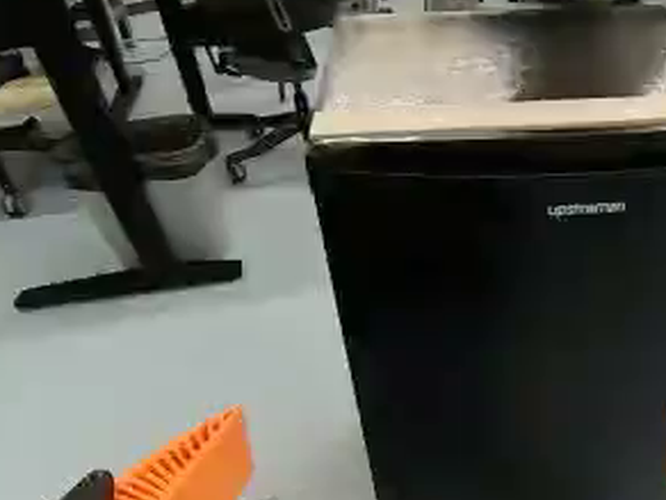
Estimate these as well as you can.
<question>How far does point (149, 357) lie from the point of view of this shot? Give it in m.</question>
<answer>Approximately 1.46m.</answer>
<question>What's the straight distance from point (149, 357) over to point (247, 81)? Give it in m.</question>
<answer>Approximately 1.92m.</answer>
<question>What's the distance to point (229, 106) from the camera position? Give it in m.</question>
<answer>Approximately 2.79m.</answer>
